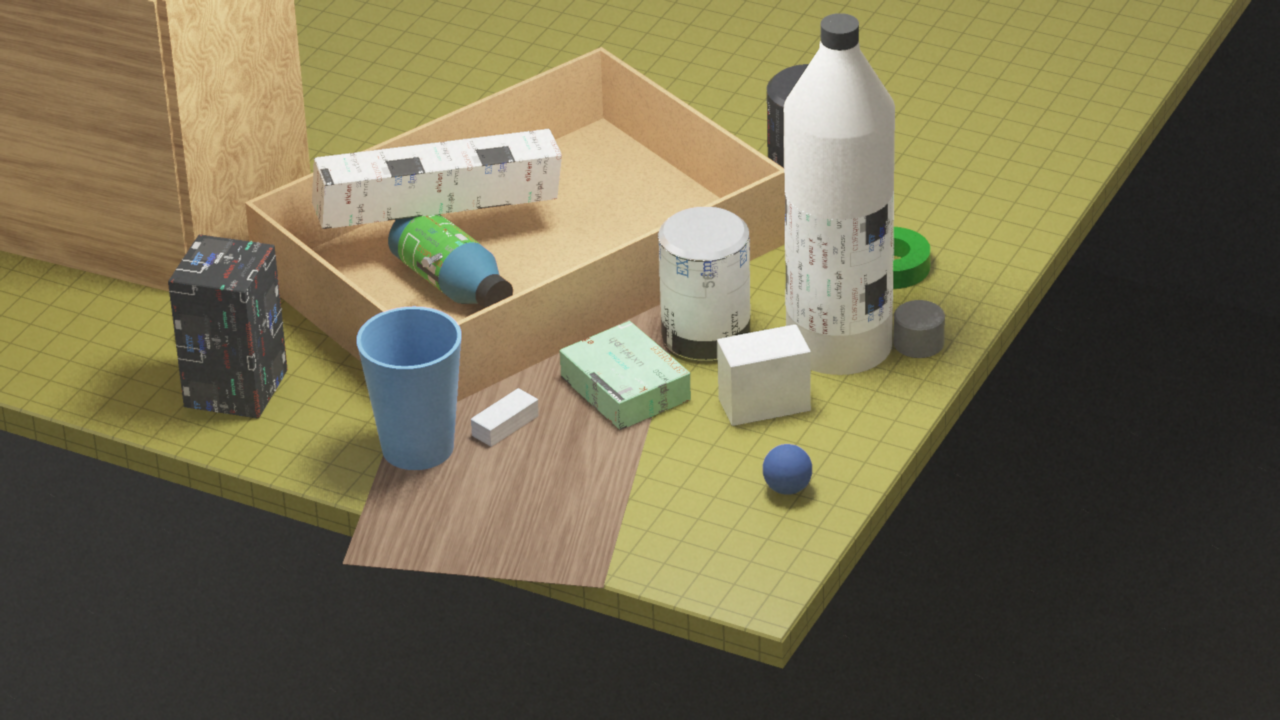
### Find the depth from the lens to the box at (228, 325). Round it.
Looks like 3.1 m.

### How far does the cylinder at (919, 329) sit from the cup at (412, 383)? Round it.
Roughly 0.4 m.

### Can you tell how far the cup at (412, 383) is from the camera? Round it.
Around 3.0 m.

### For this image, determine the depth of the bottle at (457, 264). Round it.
Looks like 3.2 m.

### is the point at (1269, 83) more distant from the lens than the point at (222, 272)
Yes

